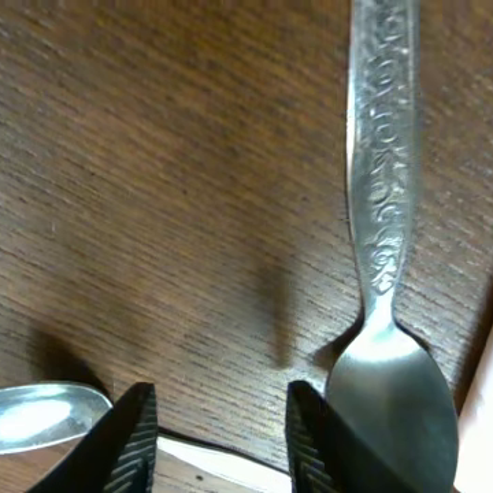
Operator: Going sideways, which direction moves the gripper toward the plain spoon bowl at 11,414: right or left?
Robot: Left.
Operator: Quick check: is the hand left or right of the ornate spoon at 384,206 in the frame?
Robot: Left.
Operator: On the screen, to get to the plain spoon bowl at 11,414, which vertical direction does the ornate spoon at 384,206 need to take?
Robot: Down.
